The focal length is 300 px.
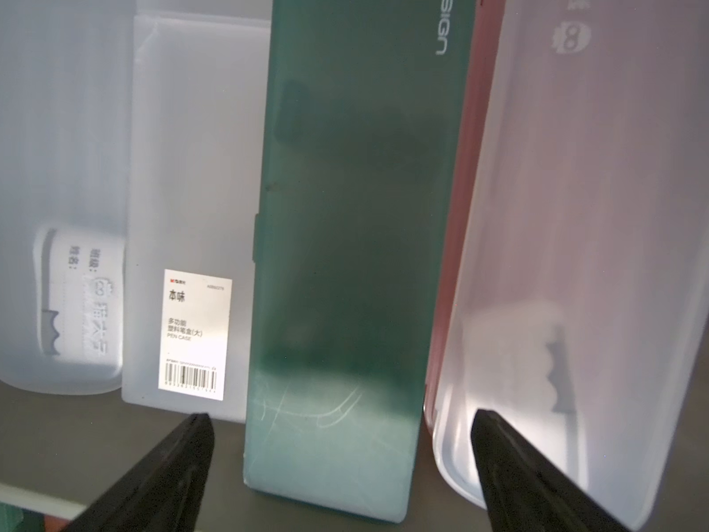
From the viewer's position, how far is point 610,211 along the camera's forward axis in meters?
0.11

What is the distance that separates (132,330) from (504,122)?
18.3 centimetres

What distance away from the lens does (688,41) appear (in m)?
0.09

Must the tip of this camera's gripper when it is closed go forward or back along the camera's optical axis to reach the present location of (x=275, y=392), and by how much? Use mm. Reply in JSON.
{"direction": "forward", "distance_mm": 19}

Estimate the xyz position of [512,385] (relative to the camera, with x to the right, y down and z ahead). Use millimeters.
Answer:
(59, 42, 115)

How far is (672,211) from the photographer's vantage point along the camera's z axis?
101 mm

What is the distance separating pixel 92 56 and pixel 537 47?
18.3cm

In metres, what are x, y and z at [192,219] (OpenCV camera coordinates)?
(-0.076, -0.020, 0.138)

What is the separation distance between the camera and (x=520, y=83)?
0.345 feet

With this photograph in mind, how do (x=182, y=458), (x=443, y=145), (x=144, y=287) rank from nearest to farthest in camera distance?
(x=182, y=458) → (x=443, y=145) → (x=144, y=287)

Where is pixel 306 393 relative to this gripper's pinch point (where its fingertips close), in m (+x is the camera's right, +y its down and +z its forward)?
(-0.017, -0.004, 0.019)

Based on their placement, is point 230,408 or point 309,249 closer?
point 309,249

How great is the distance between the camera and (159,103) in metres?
0.13

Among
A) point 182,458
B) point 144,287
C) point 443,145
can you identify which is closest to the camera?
point 182,458

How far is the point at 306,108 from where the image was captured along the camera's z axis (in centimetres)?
10.4

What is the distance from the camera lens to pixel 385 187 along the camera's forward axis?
10.5 cm

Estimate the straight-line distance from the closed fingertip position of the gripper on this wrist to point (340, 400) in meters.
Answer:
0.02

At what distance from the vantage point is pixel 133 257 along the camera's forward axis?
13.9 centimetres

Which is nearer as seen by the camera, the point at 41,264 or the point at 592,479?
the point at 592,479

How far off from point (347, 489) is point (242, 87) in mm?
166

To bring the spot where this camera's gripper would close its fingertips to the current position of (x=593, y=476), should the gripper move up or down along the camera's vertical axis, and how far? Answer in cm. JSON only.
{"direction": "down", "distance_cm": 2.3}

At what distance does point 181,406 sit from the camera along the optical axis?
0.480 ft

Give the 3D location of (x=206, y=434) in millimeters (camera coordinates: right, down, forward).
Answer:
(-47, 49, 93)

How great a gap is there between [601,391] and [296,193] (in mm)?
129

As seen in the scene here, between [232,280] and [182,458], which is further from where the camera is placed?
[232,280]

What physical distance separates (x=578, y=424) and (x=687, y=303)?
0.171 ft

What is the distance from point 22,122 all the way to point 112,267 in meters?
0.08
